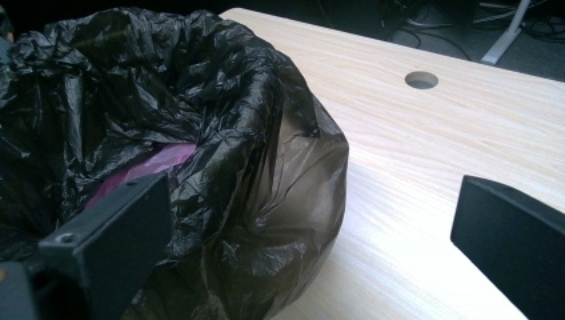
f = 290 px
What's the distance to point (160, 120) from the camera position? 26.5 centimetres
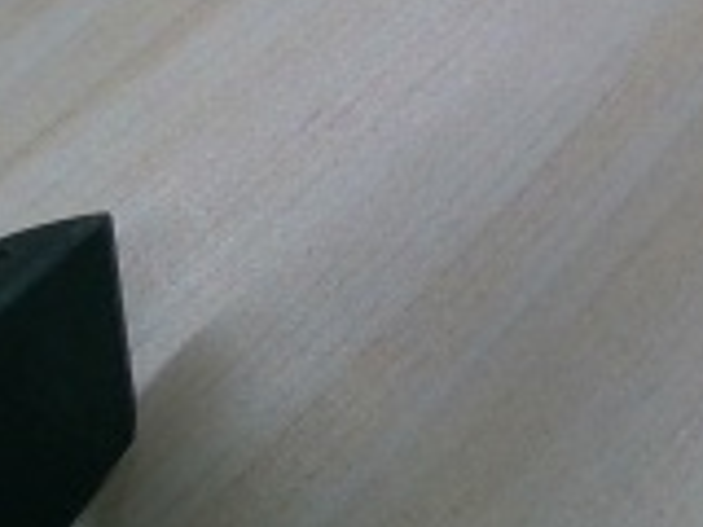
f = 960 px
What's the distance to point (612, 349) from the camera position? 10.5 centimetres
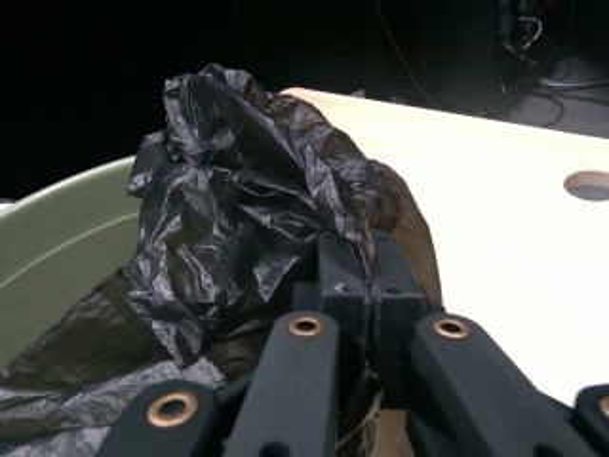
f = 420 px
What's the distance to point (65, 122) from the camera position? 106.1 centimetres
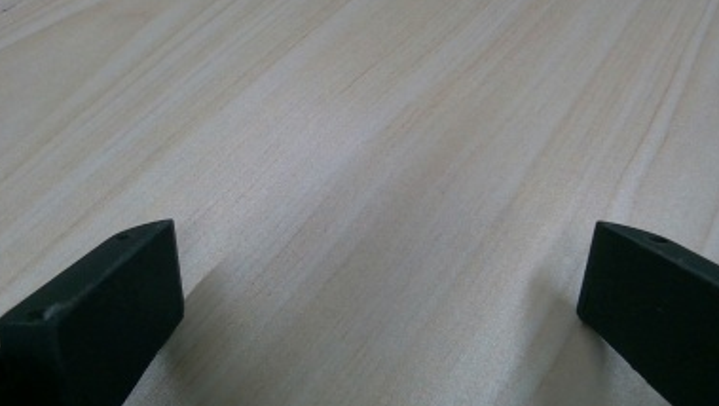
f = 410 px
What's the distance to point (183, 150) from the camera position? 12.1 centimetres
